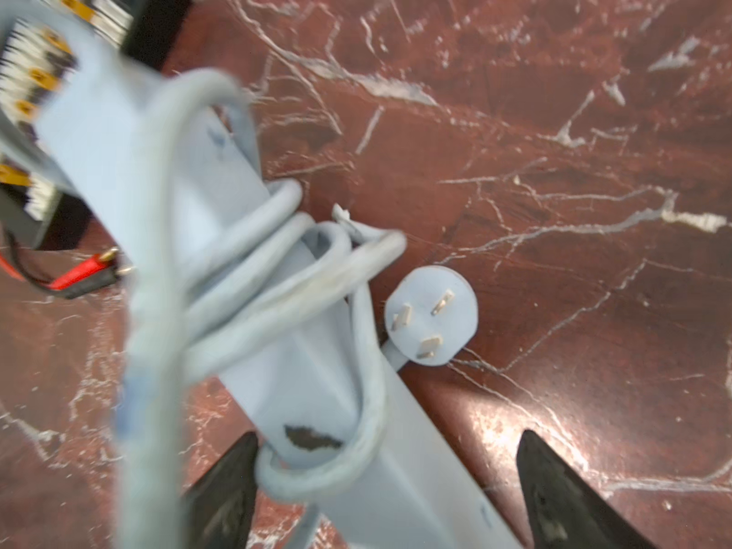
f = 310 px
### How far away does the spot at pixel 472,83 sit from the point where this was shot? Answer in centimeters.
Its depth is about 12.4 cm.

### The spot at pixel 116,301 — depth? Answer in centimeters.
That's 18.0 cm.

### What's the camera depth reading for the spot at pixel 375,161? Answer in centimeters.
13.7 cm.

### camera to the spot at pixel 359,198 distance pls
Answer in centimeters.
Somewhere near 14.0 cm.

### how far away is the spot at pixel 612,317 from the camera in this shot
Answer in centimeters.
It's roughly 11.6 cm from the lens.

### What's the distance to the spot at pixel 28,176 from the camera position? Answer in centimeters.
Roughly 16.6 cm.

### distance the spot at pixel 28,176 and the spot at pixel 116,301
Answer in centimeters.
Estimated: 6.9 cm.

### I want to know how far the spot at pixel 505,134 is from the camera. Answer in centimeters.
12.2 cm from the camera.

